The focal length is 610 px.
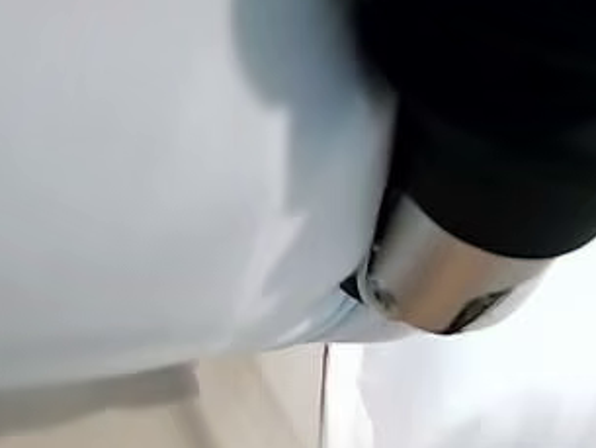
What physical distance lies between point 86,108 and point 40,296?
27 millimetres

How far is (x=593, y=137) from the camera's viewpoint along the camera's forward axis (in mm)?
74

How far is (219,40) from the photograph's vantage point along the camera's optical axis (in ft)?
0.215

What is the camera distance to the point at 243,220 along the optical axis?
90mm

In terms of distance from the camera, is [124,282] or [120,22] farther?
[124,282]

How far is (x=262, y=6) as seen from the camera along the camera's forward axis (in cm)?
6.5

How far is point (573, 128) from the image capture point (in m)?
0.074

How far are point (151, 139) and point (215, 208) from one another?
16 mm

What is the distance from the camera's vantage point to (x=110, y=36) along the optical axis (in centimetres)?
6.5

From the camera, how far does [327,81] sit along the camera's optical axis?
75 mm

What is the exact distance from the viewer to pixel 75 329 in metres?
0.086

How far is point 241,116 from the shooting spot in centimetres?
7.3

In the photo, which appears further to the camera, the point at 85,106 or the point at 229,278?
the point at 229,278

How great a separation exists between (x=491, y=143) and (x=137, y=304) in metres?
0.054

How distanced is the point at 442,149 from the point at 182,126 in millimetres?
35

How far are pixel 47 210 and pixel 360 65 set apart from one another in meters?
0.043

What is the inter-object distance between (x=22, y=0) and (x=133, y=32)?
1.2 cm

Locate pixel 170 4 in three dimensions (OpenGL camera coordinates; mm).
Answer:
(-13, 23, -63)

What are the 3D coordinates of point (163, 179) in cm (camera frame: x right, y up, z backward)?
(-1.8, 0.6, -7.8)

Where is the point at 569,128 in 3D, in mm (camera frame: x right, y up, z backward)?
(31, 11, -74)
